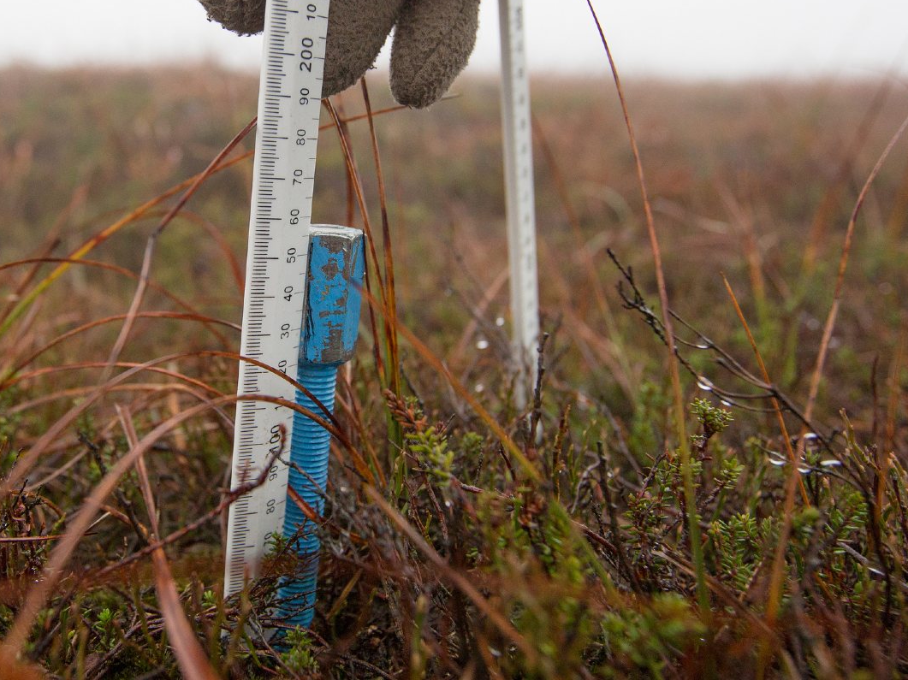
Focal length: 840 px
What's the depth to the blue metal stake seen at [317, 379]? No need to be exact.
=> Close to 23 cm.
